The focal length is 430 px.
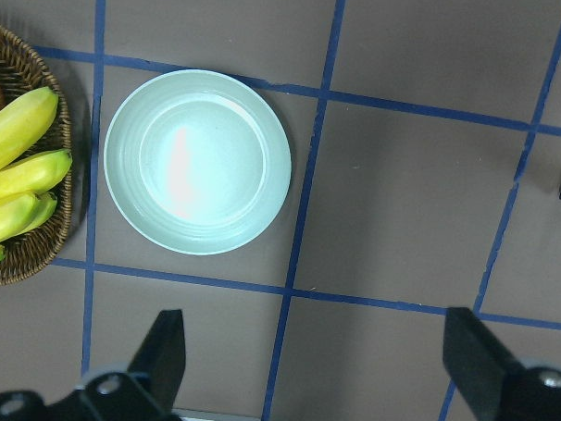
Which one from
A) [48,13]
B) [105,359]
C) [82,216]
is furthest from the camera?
[105,359]

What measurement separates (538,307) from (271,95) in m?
0.42

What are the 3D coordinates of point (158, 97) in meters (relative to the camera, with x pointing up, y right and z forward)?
(0.116, -0.125, 0.446)

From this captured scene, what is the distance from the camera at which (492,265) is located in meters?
0.52

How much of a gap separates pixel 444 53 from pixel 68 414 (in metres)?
0.47

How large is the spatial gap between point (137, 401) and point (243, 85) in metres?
0.38

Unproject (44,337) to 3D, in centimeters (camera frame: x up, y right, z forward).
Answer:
(-15.7, -29.2, 53.6)

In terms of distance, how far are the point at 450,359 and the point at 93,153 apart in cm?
43.8

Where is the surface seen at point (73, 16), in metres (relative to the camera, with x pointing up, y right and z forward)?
(0.196, -0.209, 0.437)

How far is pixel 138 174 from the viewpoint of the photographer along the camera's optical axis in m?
0.47

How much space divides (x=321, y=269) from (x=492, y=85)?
0.28 meters

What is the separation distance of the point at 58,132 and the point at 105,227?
11.7 cm

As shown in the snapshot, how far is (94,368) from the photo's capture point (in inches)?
21.63

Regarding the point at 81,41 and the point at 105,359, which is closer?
the point at 81,41

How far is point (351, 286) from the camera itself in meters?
0.53

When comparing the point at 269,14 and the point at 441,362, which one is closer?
the point at 269,14

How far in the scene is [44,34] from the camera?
0.44 m

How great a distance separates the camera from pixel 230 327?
1.762 feet

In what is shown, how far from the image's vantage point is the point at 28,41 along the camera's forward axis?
44.3 cm

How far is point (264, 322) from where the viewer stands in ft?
1.76

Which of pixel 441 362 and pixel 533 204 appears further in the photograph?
pixel 441 362

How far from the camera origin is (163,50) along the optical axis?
0.45 m

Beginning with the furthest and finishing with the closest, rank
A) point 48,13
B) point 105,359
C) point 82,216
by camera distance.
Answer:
point 105,359
point 82,216
point 48,13
